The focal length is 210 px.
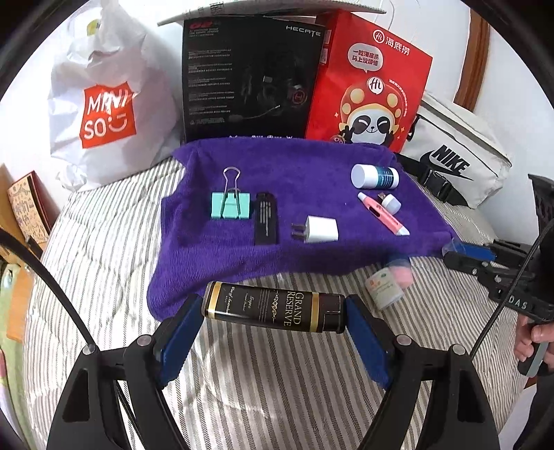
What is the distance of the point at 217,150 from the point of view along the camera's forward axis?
0.908ft

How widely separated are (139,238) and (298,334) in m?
0.190

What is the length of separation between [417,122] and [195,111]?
0.438 m

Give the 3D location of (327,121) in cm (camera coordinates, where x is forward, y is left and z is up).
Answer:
(31.1, -9.1, 20.1)

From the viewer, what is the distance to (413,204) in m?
0.272

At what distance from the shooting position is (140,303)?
0.158 metres

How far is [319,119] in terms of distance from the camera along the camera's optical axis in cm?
31.0

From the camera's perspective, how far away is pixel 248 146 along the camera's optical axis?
0.944ft

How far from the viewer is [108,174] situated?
0.774 feet

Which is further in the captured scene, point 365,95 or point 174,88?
point 365,95

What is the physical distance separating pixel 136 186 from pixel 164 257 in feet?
0.574

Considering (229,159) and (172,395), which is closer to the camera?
(172,395)

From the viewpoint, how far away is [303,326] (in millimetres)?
102

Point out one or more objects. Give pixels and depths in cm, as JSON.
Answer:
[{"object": "white tube", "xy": [383, 289], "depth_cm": 16.5}]

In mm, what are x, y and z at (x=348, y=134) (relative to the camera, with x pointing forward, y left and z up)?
(328, -134, 189)

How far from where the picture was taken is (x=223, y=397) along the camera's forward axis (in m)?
0.121

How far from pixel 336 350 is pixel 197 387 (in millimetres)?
113

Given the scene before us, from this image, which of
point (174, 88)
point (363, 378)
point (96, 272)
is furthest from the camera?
point (174, 88)
